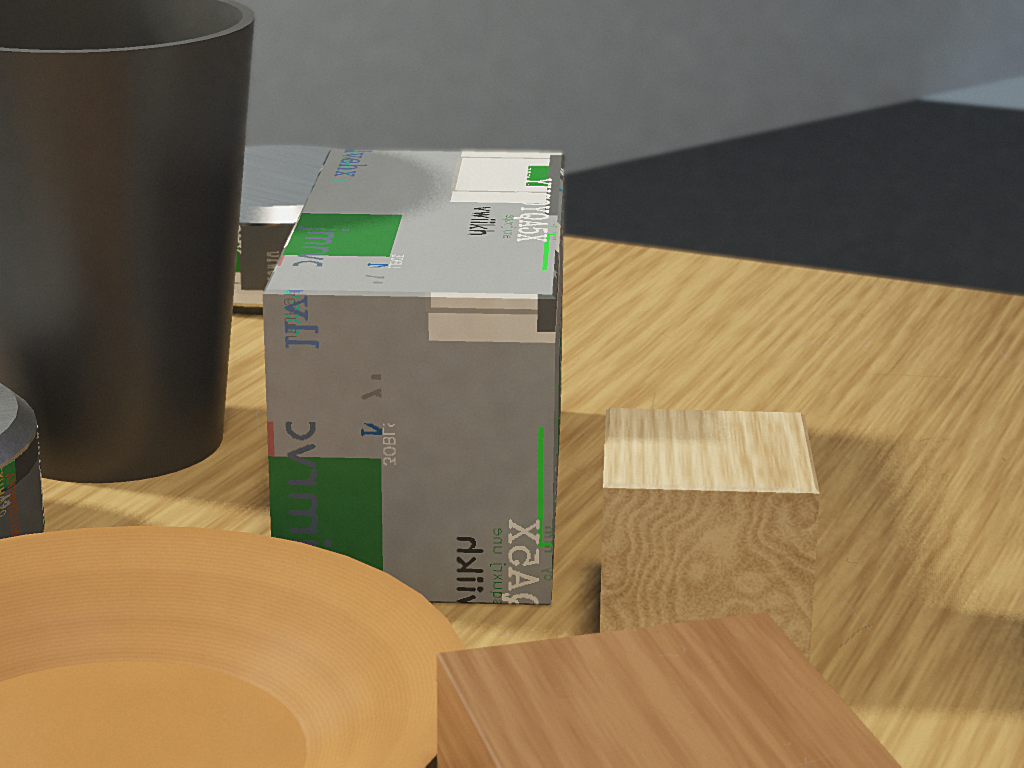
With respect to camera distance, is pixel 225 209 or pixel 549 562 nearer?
pixel 549 562

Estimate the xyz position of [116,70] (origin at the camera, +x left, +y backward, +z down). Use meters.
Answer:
(0.092, -0.513, -0.073)

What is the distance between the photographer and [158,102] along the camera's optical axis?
1.711 ft

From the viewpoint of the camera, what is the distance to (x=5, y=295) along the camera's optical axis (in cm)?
54.3

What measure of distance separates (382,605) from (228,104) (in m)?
0.150

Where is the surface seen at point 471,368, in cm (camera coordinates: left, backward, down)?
(0.9, -47.6, -0.3)

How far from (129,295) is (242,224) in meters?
0.137

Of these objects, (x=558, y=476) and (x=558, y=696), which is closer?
(x=558, y=696)

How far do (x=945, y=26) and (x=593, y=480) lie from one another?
4.695 meters

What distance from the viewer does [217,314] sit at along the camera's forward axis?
56.2 cm

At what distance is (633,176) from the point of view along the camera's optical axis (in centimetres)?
442.0

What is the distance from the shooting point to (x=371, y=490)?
0.487 m

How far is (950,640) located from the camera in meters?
0.481

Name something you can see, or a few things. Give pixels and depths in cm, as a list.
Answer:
- cup (121, 226): 53.1 cm

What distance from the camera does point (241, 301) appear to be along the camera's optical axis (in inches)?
26.83

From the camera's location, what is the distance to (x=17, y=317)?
54.4cm

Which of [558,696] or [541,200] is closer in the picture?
[558,696]

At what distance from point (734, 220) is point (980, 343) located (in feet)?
11.431
